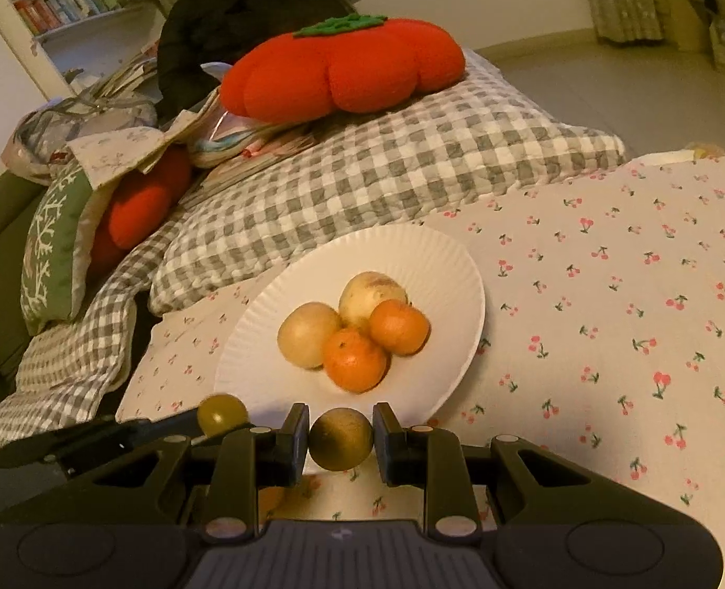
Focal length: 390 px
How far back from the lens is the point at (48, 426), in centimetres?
35.5 cm
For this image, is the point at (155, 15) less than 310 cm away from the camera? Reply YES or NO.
YES
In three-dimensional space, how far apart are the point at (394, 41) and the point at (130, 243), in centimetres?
53.1 cm
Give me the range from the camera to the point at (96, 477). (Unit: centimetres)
6.0 cm
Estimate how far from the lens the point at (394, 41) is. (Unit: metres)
0.420 m
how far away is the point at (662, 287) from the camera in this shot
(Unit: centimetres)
21.4 cm
